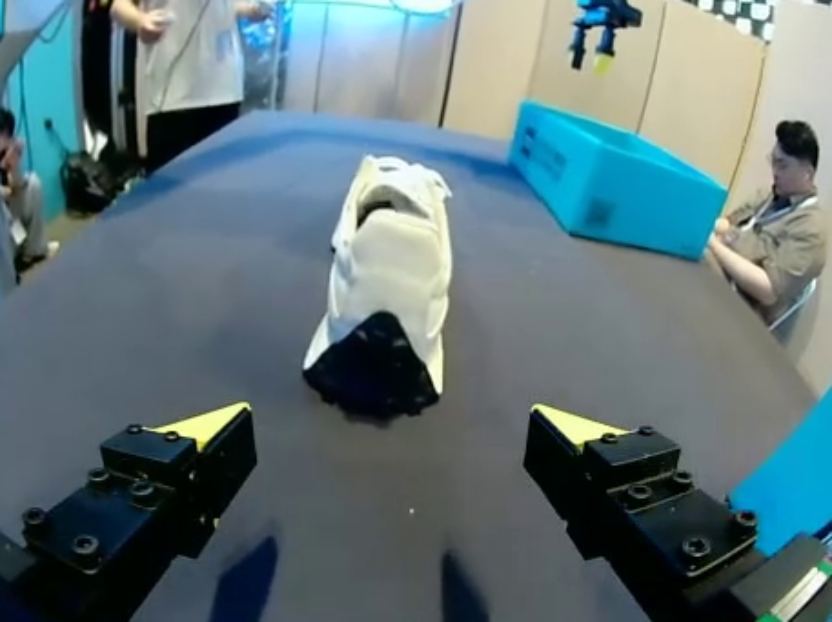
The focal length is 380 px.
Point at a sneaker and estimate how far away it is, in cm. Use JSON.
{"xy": [383, 282], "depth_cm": 18.7}
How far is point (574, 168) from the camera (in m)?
0.502
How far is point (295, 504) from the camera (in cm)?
17.0
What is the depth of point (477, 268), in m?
0.394
